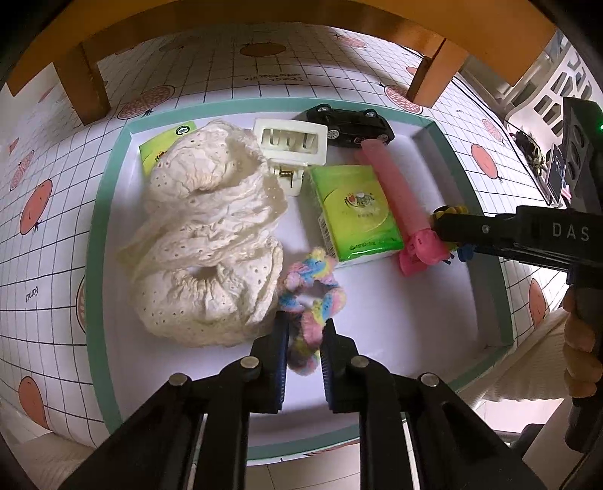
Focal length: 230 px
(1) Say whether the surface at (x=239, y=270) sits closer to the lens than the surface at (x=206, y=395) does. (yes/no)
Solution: No.
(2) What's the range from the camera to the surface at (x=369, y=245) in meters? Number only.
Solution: 0.129
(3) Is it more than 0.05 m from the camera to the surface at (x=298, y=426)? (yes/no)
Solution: Yes.
